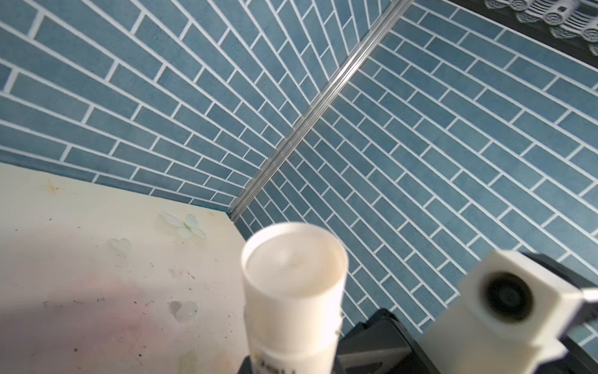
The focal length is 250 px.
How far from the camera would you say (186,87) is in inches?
20.35

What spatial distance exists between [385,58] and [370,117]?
0.16 m

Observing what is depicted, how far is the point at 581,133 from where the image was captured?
560 millimetres

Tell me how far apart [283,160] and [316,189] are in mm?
149

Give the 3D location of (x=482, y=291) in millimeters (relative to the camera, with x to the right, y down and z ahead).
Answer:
(92, 50, 125)

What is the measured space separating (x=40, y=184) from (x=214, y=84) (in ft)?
1.13

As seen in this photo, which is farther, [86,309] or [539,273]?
[86,309]

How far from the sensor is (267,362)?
5.8cm

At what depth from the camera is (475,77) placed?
26.05 inches

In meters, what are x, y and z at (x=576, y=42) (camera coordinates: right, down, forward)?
(0.582, -0.278, 0.601)

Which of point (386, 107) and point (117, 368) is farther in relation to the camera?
point (386, 107)

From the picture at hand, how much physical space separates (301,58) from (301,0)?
115 millimetres

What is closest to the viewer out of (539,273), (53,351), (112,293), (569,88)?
(539,273)

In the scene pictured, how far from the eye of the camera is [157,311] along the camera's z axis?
35.8 cm

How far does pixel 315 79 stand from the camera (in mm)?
752

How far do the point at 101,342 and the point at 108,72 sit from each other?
1.248 feet

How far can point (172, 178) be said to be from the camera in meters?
0.62

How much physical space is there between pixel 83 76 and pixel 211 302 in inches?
15.99

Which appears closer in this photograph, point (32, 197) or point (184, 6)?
point (32, 197)

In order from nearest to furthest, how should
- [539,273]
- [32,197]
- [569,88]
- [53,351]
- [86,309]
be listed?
[539,273]
[53,351]
[86,309]
[32,197]
[569,88]

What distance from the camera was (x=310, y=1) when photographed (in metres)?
0.59

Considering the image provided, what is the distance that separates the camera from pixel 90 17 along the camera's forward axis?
370mm

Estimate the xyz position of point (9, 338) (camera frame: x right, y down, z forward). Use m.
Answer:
(-0.288, 0.139, 0.219)
